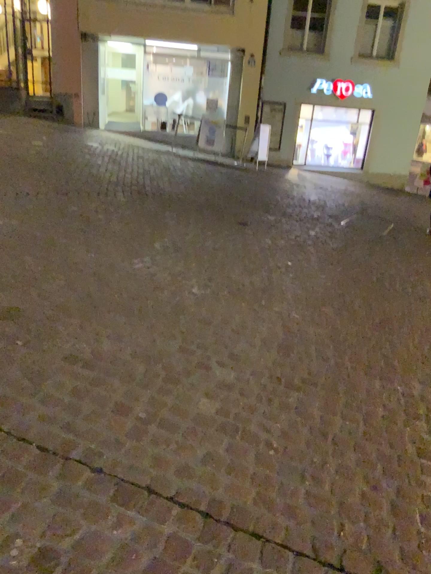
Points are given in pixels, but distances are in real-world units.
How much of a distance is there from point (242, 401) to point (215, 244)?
2.52m

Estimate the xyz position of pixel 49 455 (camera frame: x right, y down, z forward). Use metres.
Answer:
(-0.60, 0.64, 1.73)

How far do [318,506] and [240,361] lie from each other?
39.7 inches

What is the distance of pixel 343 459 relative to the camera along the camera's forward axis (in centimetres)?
198

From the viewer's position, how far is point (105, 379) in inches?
88.3

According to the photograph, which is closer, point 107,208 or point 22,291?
point 22,291

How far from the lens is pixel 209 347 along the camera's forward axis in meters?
2.69

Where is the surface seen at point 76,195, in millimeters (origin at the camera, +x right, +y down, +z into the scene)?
(-1429, -886, 4906)

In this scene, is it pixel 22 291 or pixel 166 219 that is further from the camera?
pixel 166 219

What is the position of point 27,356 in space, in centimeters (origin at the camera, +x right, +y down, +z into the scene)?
(-92, 37, 232)

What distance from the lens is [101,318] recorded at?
111 inches

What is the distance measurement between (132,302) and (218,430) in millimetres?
1307

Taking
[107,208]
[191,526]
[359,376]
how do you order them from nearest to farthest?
[191,526] < [359,376] < [107,208]

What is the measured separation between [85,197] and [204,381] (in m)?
3.15

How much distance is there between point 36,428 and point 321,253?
3.67 m

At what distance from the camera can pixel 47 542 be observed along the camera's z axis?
4.57 ft

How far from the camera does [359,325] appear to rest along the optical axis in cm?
338

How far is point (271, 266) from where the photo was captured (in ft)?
14.1

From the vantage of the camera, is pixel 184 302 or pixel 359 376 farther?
pixel 184 302

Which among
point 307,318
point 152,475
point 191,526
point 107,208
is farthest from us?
point 107,208

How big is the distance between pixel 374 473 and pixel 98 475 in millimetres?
1096

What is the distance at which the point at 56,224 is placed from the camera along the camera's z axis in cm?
417

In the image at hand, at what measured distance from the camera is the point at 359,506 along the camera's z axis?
5.71ft
